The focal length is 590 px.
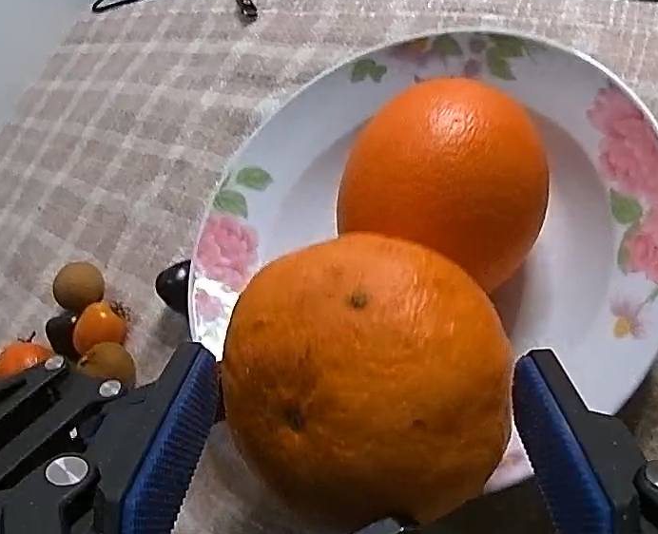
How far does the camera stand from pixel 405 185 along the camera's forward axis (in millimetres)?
161

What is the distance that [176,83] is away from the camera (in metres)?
0.348

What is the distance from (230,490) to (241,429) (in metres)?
0.098

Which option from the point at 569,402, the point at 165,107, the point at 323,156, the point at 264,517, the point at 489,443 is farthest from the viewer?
the point at 165,107

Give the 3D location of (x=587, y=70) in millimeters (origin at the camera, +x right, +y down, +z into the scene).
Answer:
(92, -69, 186)

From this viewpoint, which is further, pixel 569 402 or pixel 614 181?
pixel 614 181

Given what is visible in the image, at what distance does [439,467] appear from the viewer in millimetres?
116

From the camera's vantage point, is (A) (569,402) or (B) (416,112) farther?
(B) (416,112)

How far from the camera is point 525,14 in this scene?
25.4 cm

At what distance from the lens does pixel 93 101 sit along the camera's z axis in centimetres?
38.6

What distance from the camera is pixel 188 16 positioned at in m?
0.380

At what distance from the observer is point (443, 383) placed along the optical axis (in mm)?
115

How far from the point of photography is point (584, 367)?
158mm

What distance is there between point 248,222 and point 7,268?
0.212 metres

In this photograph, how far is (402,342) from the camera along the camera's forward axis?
0.117m

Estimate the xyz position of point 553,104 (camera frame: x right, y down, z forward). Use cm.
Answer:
(8.2, -5.9, 19.8)

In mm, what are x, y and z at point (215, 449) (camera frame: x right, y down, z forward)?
(-46, 74, 225)

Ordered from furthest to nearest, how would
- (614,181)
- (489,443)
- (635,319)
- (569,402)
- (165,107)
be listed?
(165,107) > (614,181) > (635,319) > (489,443) > (569,402)

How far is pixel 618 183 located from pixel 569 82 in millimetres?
44

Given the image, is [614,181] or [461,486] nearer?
[461,486]

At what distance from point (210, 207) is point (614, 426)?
18.4cm

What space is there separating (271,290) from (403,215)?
0.049 m
